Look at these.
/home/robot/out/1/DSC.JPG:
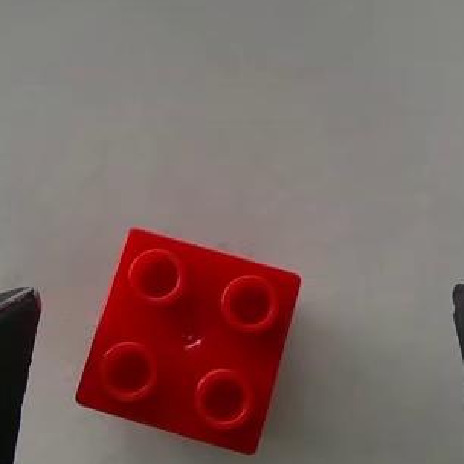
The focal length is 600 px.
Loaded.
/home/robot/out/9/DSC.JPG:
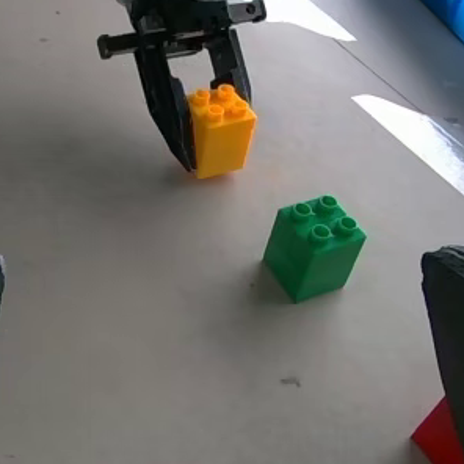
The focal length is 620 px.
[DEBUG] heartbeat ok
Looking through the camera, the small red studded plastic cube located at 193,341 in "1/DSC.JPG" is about 104 mm away.
